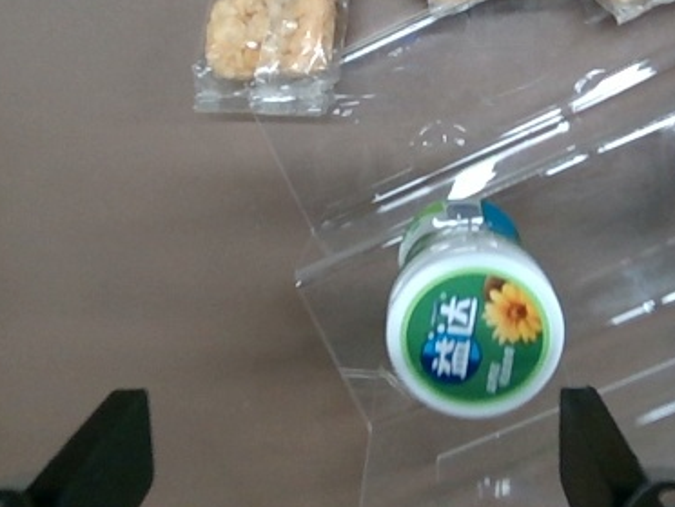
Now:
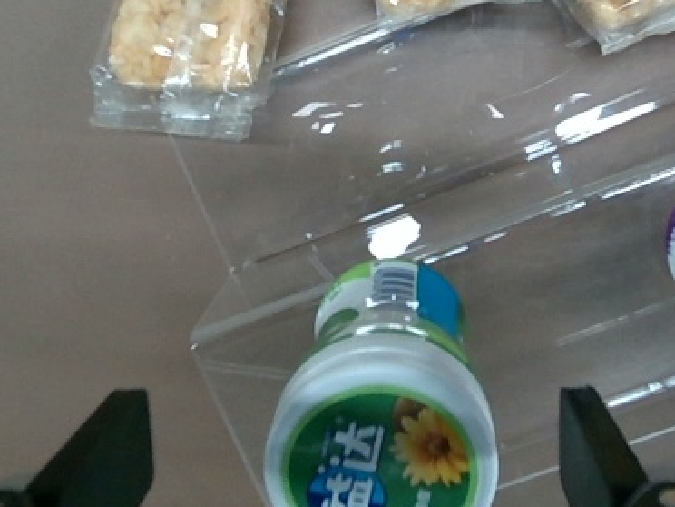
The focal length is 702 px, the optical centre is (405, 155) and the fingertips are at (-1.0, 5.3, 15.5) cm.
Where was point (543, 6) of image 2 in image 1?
out of view
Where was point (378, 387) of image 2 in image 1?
[469, 270]
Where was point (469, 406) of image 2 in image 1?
[538, 281]
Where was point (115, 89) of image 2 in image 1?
[211, 81]
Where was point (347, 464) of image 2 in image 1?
[450, 330]
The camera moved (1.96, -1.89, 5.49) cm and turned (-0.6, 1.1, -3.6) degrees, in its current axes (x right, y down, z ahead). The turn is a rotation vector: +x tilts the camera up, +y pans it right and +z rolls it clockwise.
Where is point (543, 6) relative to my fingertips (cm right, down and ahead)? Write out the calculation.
Match in image 1: out of view, so can't triangulate
Depth by eye ≈ 30.9 cm
Right of the camera = (x - centre x) · depth / focal length = (543 - 405) · 30.9 / 702 = 6.1 cm
Down from the camera = (y - centre y) · depth / focal length = (6 - 155) · 30.9 / 702 = -6.6 cm
From the fingertips = (right, down, depth) - fingertips = (6.1, -6.6, 30.9) - (-1.0, 5.3, 15.5) = (7.1, -11.9, 15.4) cm
Is that point where the fingertips would close? no
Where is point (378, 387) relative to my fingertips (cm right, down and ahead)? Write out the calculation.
Match in image 1: (469, 270)
Lens distortion: small
Without the rotation = (469, 270) rotated by (0.6, -1.1, 3.6) degrees = (448, 266)
Shift in y = 266 - 387 = -121 px
Pixels from centre = 266 - 155 = 111 px
Depth = (focal length · move down - pixels from centre · move ahead) / shift = (702 · (-1.89) - 111 · 5.49) / (-121) = (-1326.78 - 609.39) / (-121) = -1936.17 / (-121) = 16.0 cm
Right of the camera = (x - centre x) · depth / focal length = (378 - 405) · 16.0 / 702 = -0.6 cm
Down from the camera = (y - centre y) · depth / focal length = (387 - 155) · 16.0 / 702 = 5.3 cm
From the fingertips = (right, down, depth) - fingertips = (-0.6, 5.3, 16.0) - (-1.0, 5.3, 15.5) = (0.4, 0.0, 0.5) cm
Is that point where the fingertips would close? maybe
